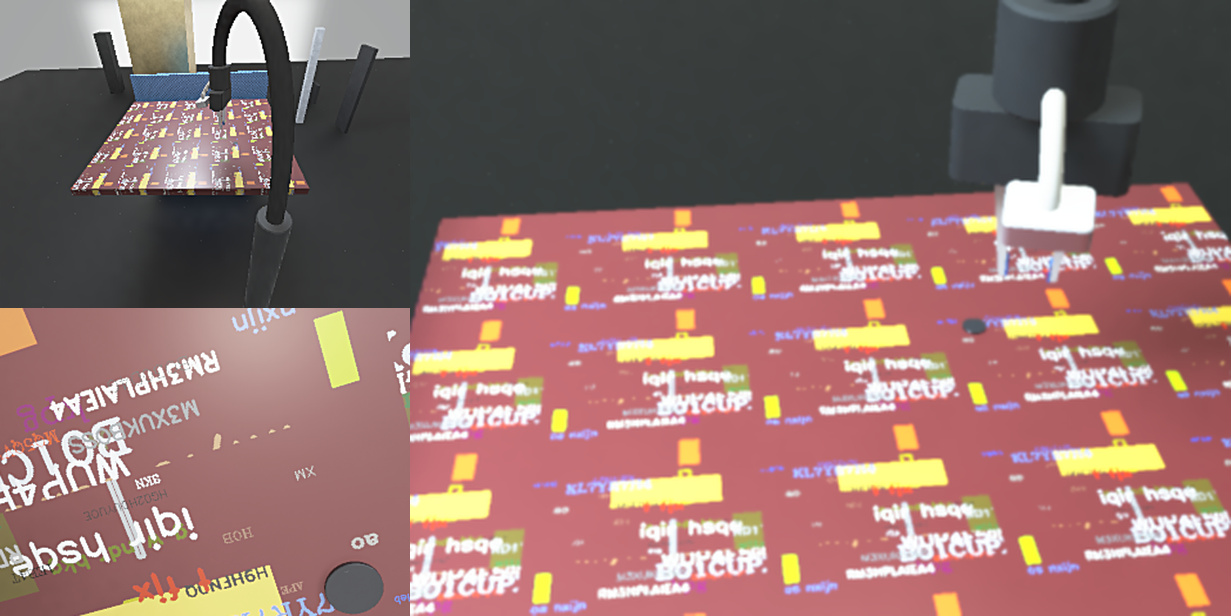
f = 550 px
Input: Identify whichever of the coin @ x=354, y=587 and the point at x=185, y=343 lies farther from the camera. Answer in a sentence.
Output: The more distant is the coin @ x=354, y=587.
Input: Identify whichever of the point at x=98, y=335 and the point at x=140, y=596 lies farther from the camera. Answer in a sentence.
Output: The more distant is the point at x=140, y=596.
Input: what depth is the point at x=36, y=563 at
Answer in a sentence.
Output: I'd say 194 millimeters.
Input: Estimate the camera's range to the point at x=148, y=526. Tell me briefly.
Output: Maybe 187 millimeters.
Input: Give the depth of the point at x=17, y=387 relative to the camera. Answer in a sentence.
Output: Its depth is about 172 millimeters.
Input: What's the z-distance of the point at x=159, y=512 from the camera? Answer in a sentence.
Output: It's roughly 185 millimeters from the lens.
